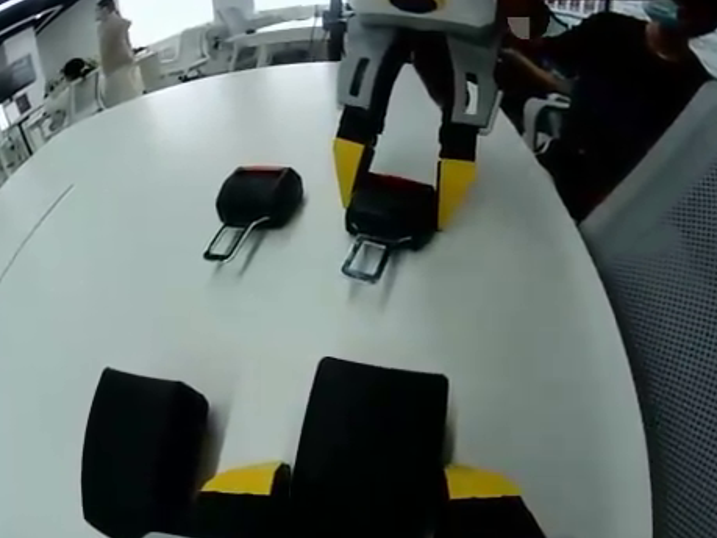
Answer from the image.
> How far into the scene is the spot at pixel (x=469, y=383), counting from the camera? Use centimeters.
14.5
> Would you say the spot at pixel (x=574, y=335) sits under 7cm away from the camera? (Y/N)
N
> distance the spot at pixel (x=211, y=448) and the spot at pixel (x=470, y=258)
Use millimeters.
177
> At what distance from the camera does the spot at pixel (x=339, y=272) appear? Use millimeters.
189
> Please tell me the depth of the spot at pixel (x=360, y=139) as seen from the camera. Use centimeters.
20.3
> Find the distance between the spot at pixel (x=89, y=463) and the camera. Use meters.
0.085
